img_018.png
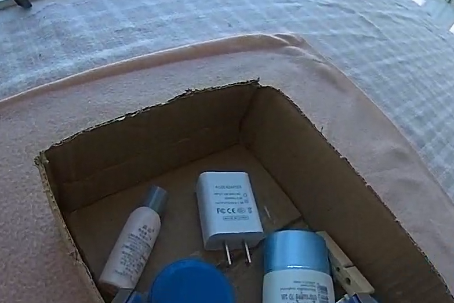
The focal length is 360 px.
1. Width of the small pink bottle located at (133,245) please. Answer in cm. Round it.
2
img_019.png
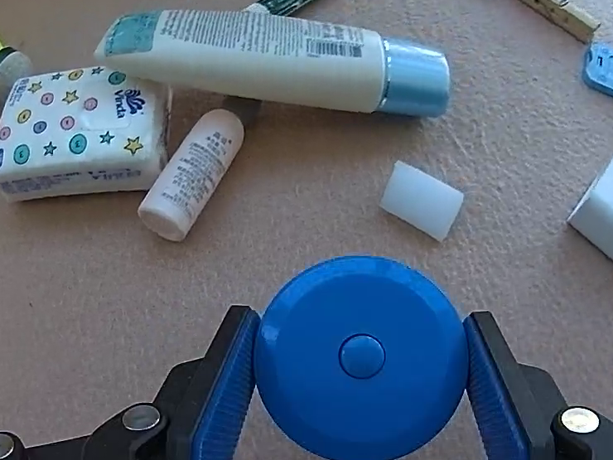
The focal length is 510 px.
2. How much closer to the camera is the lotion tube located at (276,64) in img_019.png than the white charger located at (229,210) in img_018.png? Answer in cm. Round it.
4
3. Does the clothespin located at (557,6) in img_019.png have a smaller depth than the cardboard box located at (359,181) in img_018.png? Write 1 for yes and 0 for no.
0
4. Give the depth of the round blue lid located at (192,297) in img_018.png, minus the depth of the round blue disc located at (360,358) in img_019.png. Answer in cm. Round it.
9
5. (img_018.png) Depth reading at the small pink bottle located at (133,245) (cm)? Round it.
19
